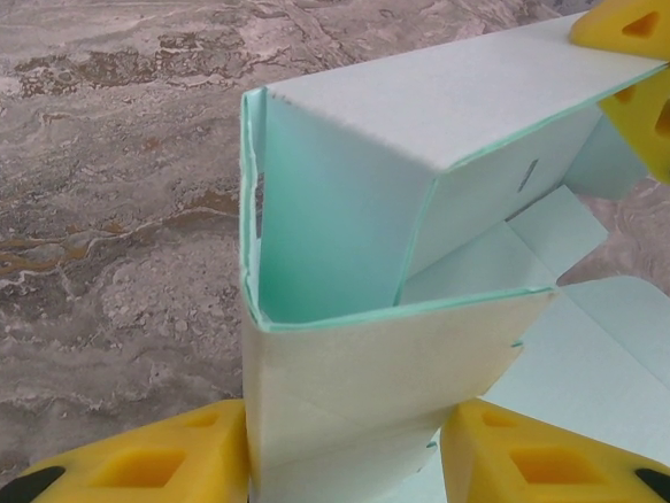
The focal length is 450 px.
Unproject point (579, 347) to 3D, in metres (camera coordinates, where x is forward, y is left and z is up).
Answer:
(0.203, -0.112, -0.044)

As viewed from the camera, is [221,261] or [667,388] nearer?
[221,261]

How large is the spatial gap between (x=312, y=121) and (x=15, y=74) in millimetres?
192

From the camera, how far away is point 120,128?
7.67 inches

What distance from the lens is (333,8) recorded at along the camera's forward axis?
1.069 feet

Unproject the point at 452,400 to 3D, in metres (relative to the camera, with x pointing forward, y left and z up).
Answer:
(0.085, -0.022, -0.028)

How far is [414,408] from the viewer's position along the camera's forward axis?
0.270ft

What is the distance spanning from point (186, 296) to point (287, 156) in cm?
9.8

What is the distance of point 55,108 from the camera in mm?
190

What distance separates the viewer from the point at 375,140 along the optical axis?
0.06 m

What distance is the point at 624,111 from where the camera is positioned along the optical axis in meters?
0.10

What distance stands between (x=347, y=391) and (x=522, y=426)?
0.03 m

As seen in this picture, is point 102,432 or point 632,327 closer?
point 102,432

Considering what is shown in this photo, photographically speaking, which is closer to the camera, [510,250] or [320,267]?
[320,267]

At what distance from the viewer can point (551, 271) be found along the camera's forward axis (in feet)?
0.75

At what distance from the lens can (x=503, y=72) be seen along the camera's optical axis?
8.6 cm

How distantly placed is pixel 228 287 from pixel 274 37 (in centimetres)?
18.2
